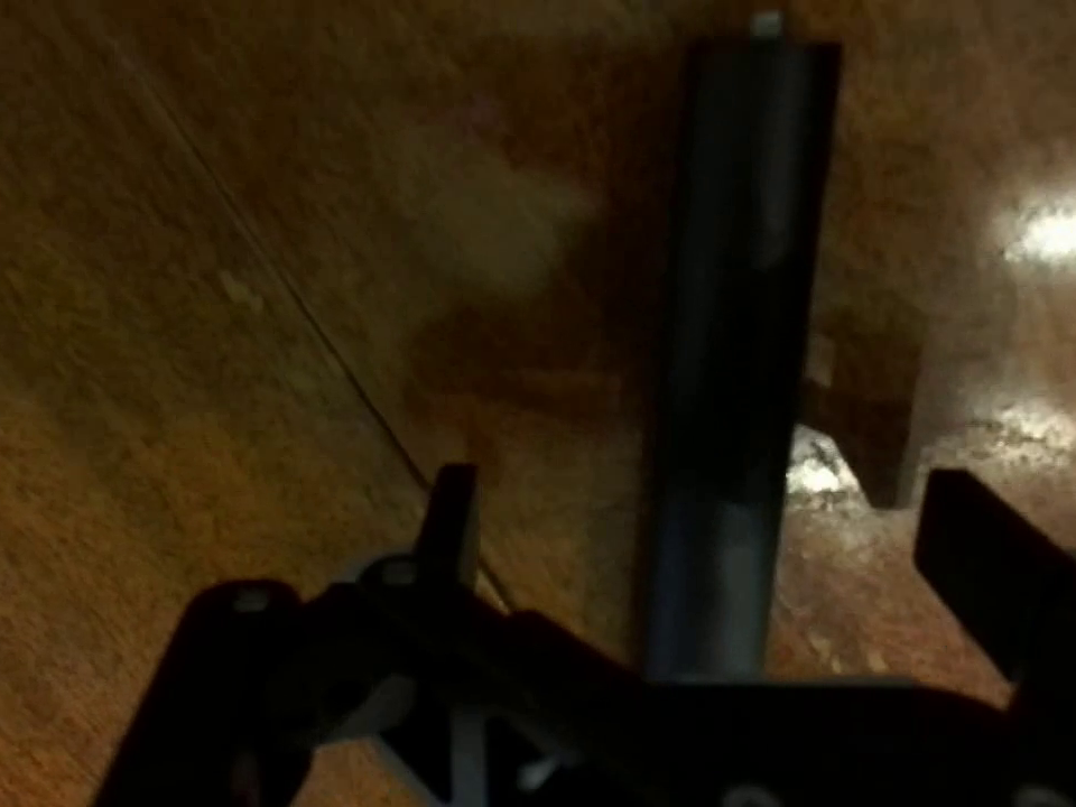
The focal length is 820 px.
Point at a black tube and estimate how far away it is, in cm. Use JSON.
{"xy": [761, 80], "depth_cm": 13.0}
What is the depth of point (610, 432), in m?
0.168
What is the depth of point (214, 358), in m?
0.166
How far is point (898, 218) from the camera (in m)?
0.152
